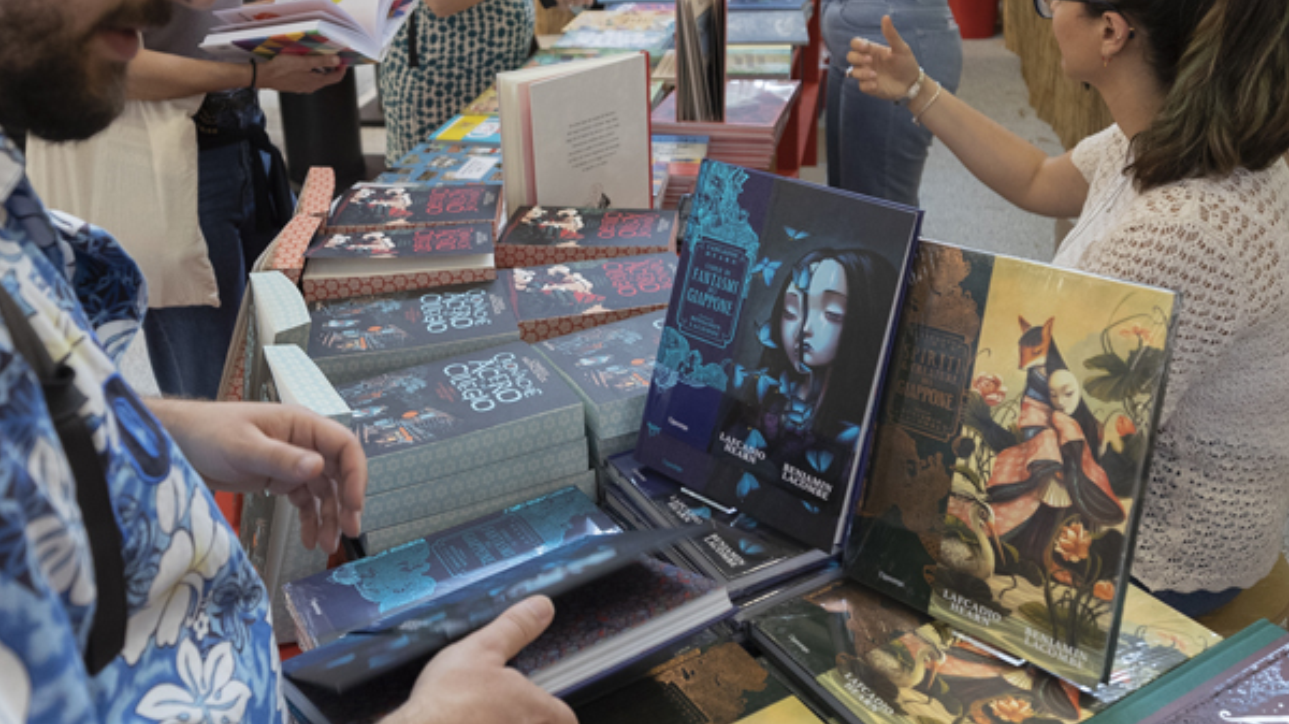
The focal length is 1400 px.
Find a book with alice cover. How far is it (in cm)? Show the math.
Position in the image: (946, 684)
Endpoints: (750, 632), (1204, 647)
Apparent size = √((1204 - 750)² + (647 - 632)²) = 454 px
Actual size ≈ 25.6 cm
Depth = focal length × actual size / apparent size = 1400 × 25.6 / 454 = 78.9 cm
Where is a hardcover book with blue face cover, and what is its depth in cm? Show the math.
Position in the image: (774, 346)
Endpoints: (752, 516), (795, 181)
Apparent size = √((795 - 752)² + (516 - 181)²) = 338 px
Actual size ≈ 22.2 cm
Depth = focal length × actual size / apparent size = 1400 × 22.2 / 338 = 92.0 cm
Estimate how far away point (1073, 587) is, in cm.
77.3
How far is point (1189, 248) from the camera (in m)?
1.096
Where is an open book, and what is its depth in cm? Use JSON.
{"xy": [321, 18], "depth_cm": 147.6}
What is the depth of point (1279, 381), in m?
1.138
